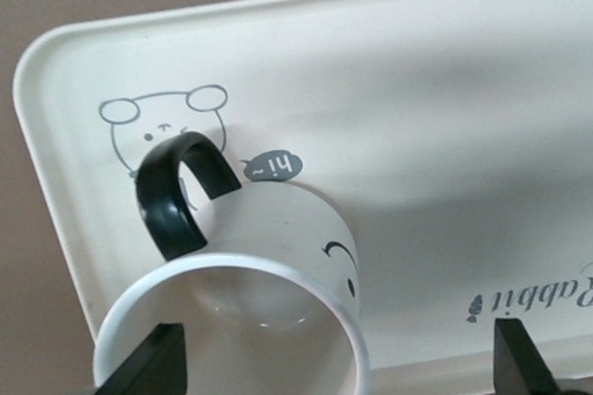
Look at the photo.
The lateral shift required before the jaws line up with the tray located at (x=489, y=118) is 0.065 meters to the right.
In the wrist camera view, aligning the jaws with the black handle located at (x=165, y=210) takes a move of 0.062 meters to the left and 0.035 meters up.
Distance from the fingertips to the cup located at (x=261, y=290): 0.117 meters.
The remaining forward travel before the fingers are even with the black handle located at (x=165, y=210) is 0.019 meters.
